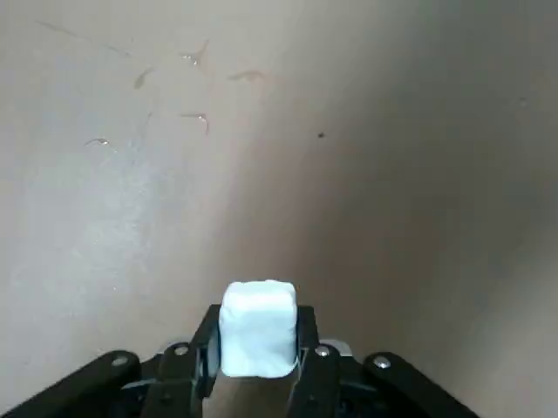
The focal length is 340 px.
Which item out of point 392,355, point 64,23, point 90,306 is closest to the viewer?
point 392,355

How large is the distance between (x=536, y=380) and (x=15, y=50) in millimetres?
440

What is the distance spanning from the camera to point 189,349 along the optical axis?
4.32 inches

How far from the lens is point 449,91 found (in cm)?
23.0

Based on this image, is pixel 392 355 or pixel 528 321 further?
pixel 528 321

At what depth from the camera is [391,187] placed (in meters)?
0.237

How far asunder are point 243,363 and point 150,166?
0.496 feet

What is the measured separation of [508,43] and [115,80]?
265 mm

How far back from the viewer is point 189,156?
0.231m

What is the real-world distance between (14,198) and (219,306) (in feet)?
0.607

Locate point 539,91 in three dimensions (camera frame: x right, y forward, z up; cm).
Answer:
(17.8, 23.1, 8.4)

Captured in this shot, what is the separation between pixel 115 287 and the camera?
0.791ft

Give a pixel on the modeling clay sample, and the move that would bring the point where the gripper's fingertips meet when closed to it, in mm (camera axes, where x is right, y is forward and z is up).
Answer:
(256,327), offset (-1, -19, 4)

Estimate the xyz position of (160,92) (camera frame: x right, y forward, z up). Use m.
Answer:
(-0.080, 0.225, 0.081)

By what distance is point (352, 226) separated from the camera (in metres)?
0.240

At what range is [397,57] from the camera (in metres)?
0.226

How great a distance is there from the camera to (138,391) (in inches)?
3.77

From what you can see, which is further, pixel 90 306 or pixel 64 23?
pixel 90 306
